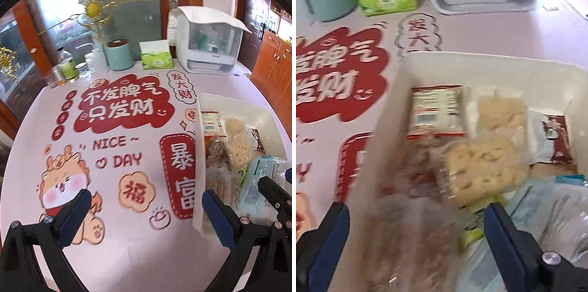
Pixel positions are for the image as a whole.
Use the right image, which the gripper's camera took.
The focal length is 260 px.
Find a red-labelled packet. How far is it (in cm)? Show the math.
Pixel: (437, 110)
Opposite edges: (410, 113), (464, 110)
Size in the image = sqrt((464 - 410)^2 + (113 - 110)^2) = 54 px
True size: about 6.9 cm
Distance from the camera = focal length * true size / size in the image = 260 * 6.9 / 54 = 33.2 cm
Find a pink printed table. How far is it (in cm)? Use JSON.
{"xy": [564, 34], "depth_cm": 44.5}
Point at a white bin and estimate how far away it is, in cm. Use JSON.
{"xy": [587, 122], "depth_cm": 25.9}
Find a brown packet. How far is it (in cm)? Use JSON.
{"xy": [556, 140], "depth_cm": 29.4}
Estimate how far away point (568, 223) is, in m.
0.164
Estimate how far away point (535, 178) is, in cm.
27.7
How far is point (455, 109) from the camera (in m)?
0.328
